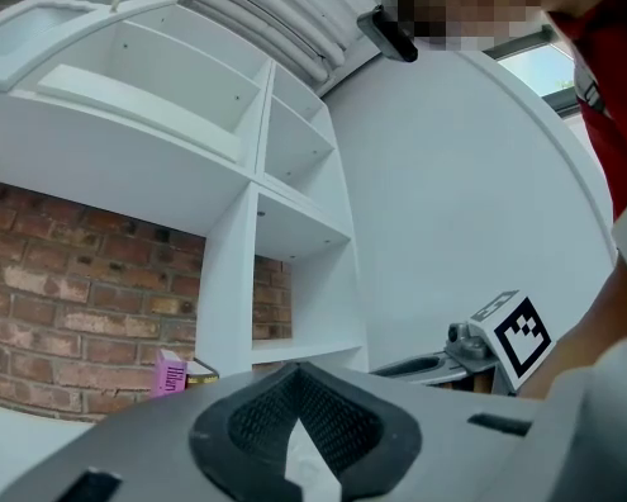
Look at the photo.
1. Check whether the distance from the camera to pixel column 256, row 309 exceeds 30 cm. Write 1 for yes and 0 for no.
1
2. Guess how far pixel column 203, row 190 is from the lens. Tell me briefly.
It's roughly 29.1 cm from the lens.
3. Tell me which of pixel column 262, row 96 and pixel column 123, row 361 is more distant from the lens. Tell me briefly.
Pixel column 262, row 96 is the more distant one.
